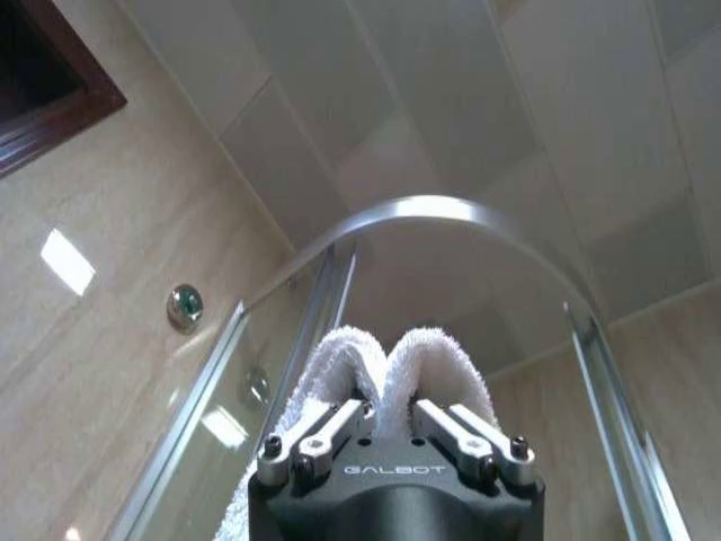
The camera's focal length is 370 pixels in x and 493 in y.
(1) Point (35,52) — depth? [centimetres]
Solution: 94.1 centimetres.
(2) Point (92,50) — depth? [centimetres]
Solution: 103.5 centimetres.
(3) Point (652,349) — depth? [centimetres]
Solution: 113.0 centimetres.
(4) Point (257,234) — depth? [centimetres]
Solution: 131.2 centimetres.
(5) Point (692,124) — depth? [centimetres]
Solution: 95.1 centimetres.
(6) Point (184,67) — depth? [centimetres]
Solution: 119.9 centimetres.
